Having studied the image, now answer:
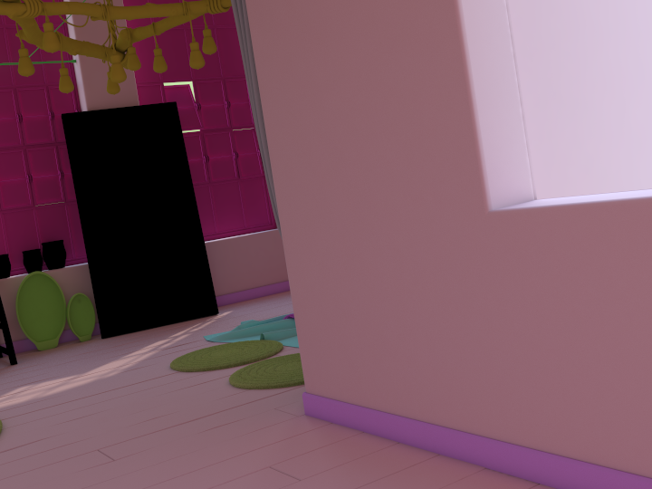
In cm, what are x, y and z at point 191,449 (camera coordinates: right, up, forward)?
(-61, -94, 370)

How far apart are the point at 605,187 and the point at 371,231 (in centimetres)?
94

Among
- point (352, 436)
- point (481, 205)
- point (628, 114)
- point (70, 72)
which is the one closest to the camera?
point (481, 205)

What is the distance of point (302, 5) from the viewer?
3.45 meters

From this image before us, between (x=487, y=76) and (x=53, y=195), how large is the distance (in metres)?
6.13

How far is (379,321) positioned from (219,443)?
1001 millimetres

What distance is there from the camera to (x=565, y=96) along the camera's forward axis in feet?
10.1

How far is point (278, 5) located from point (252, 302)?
526cm

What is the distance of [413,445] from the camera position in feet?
10.8

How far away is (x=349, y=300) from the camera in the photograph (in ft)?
11.5

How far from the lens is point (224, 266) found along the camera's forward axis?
871cm

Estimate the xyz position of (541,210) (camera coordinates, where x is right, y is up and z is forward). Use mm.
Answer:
(681, 108, 2539)

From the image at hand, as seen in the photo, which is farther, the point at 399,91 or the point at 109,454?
the point at 109,454

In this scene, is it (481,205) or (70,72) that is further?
(70,72)

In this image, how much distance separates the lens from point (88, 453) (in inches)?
153

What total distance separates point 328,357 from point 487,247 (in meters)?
1.23

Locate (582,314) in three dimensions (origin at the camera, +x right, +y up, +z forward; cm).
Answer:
(79, -21, 248)

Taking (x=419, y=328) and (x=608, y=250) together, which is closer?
(x=608, y=250)

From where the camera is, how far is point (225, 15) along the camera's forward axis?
9025mm

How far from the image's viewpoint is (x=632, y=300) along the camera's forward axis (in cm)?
232

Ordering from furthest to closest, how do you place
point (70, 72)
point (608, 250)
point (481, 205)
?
1. point (70, 72)
2. point (481, 205)
3. point (608, 250)

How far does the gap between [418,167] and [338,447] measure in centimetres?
125

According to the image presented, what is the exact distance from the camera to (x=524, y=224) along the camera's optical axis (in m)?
2.61
